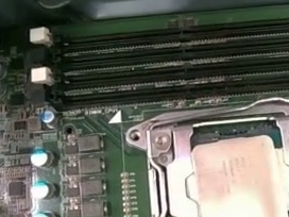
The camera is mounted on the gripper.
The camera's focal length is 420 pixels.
Prompt: What distance is the surface at (285, 181) from the camera at?
[A] 0.264 meters
[B] 0.188 meters
[C] 0.371 meters
Response: B

Prompt: Is the surface at (138, 76) less than 0.5 meters out from the lens?
[A] Yes
[B] No
Response: A

Prompt: distance the surface at (138, 76) and the surface at (103, 121)
Response: 0.028 meters

Prompt: Can you tell how far the surface at (253, 64) is from the camera?
[A] 0.986 meters
[B] 0.094 meters
[C] 0.451 meters
[D] 0.206 meters
Response: D

Prompt: So how far is the surface at (146, 140) from the surface at (253, 64)?
[A] 0.045 meters
[B] 0.093 meters
[C] 0.065 meters
Response: C

